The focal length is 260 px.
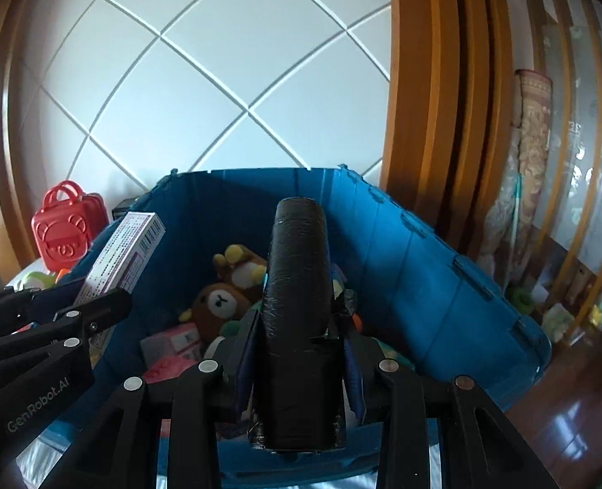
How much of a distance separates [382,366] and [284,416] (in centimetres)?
3.9

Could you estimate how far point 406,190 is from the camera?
77.3 cm

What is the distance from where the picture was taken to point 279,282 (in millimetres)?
122

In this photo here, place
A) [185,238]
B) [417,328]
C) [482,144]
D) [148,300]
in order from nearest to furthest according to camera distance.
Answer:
[417,328]
[148,300]
[185,238]
[482,144]

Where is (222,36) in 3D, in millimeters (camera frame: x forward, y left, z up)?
(567, 237, 635)

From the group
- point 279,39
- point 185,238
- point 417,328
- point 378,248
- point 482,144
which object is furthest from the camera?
point 482,144

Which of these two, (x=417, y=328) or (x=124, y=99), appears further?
(x=124, y=99)

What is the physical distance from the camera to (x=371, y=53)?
0.64 m

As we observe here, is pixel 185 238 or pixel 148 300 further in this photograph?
pixel 185 238

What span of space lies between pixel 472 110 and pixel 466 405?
88.9 centimetres

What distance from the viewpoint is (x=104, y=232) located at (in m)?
0.24

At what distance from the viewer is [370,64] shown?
0.66 meters

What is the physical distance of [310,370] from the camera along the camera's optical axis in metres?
0.09

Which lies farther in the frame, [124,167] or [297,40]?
[124,167]

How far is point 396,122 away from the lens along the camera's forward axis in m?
0.66

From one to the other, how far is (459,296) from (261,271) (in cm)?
27.2

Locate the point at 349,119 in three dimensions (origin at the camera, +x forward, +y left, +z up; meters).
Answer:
(0.748, -0.155, 0.400)

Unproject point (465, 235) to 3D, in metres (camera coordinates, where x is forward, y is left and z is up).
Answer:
(0.867, -0.645, 0.036)

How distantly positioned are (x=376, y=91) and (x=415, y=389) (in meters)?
0.87

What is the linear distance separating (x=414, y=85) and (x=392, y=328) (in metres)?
0.68

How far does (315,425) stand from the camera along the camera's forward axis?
0.245 feet

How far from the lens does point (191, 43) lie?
0.56 metres

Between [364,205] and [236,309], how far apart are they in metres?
0.28
